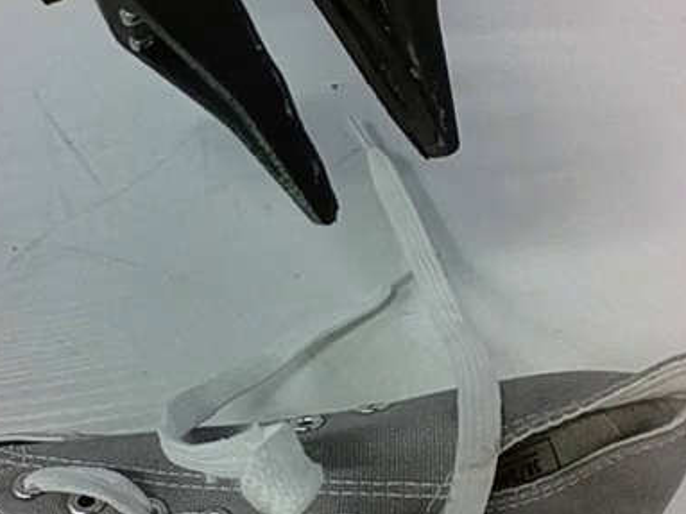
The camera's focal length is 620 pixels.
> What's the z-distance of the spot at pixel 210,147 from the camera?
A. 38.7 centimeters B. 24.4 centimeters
B.
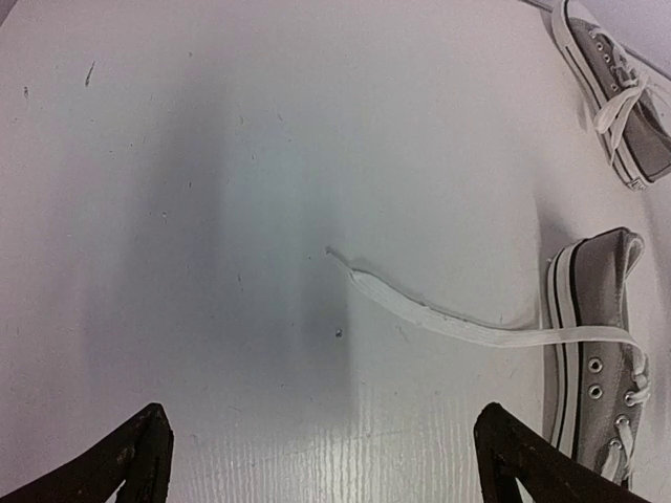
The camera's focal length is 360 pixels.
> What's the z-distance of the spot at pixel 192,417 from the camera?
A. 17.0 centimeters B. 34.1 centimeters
A.
